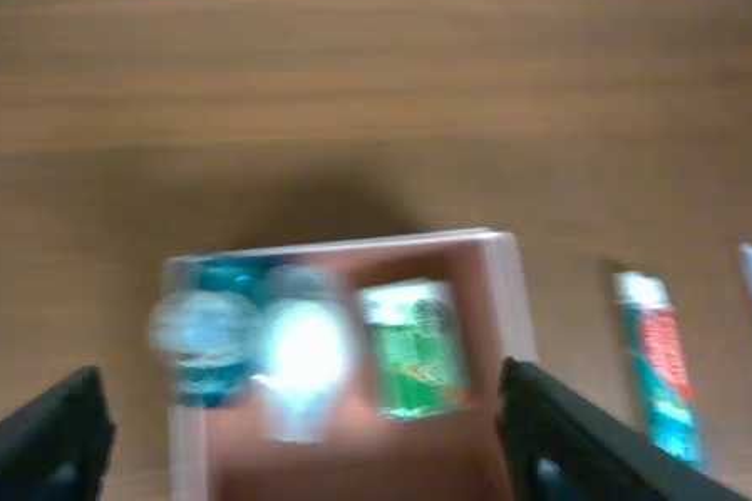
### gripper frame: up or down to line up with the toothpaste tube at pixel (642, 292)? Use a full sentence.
In the gripper's frame, the vertical direction toward the toothpaste tube at pixel (642, 292) is down.

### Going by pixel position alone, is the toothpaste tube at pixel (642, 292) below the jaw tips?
No.

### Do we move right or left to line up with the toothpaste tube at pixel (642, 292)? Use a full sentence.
To line up with the toothpaste tube at pixel (642, 292), the gripper must shift right.

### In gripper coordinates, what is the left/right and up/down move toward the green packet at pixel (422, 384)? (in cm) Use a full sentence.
The sideways and vertical offset from the gripper's axis to the green packet at pixel (422, 384) is 7.5cm to the right and 20.0cm down.

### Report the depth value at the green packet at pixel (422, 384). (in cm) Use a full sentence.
The camera is separated from the green packet at pixel (422, 384) by 36.5cm.

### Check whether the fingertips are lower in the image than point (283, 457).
No.

